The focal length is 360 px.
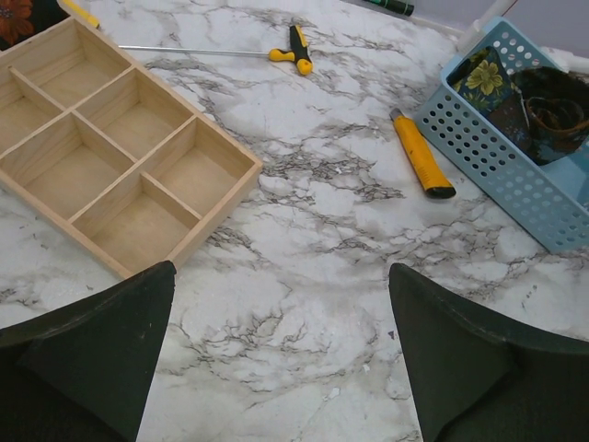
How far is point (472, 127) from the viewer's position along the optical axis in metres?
0.44

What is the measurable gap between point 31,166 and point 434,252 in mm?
426

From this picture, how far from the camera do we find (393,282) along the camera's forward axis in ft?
0.47

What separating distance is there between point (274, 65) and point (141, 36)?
0.16 metres

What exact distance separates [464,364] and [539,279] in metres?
0.48

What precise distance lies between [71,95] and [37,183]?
102 millimetres

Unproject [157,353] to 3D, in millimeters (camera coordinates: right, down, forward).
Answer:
(-52, 47, 132)

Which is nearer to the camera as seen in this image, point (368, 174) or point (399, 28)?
point (368, 174)

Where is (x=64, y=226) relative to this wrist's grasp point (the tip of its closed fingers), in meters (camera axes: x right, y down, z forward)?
(-0.172, -0.018, 0.125)

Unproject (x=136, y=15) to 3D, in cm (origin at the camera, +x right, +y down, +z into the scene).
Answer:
(-19.4, -25.3, 43.0)

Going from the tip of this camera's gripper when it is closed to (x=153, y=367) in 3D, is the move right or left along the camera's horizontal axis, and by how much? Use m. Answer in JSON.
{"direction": "left", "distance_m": 0.044}

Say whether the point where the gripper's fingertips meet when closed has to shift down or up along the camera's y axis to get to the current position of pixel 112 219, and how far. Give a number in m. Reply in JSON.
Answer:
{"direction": "up", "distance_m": 0.024}

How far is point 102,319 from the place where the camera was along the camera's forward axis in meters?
0.09

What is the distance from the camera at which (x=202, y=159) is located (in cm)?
38.4

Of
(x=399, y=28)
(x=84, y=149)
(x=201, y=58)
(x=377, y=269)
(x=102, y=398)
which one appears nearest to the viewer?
(x=102, y=398)

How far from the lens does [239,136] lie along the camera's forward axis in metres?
0.41

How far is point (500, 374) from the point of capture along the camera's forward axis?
0.224 feet

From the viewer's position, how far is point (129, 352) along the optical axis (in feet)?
0.36

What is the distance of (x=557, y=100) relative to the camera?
0.52 m

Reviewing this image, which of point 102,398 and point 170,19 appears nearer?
point 102,398

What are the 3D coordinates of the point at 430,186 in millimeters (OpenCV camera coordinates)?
(164, -48, 445)

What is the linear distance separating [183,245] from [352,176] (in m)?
0.23

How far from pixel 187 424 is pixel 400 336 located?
24.4 centimetres

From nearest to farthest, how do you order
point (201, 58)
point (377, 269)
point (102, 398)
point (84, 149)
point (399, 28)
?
1. point (102, 398)
2. point (84, 149)
3. point (377, 269)
4. point (201, 58)
5. point (399, 28)

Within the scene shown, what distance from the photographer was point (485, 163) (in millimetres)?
459

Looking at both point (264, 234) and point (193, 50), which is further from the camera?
point (193, 50)

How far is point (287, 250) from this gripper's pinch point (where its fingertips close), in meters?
0.23
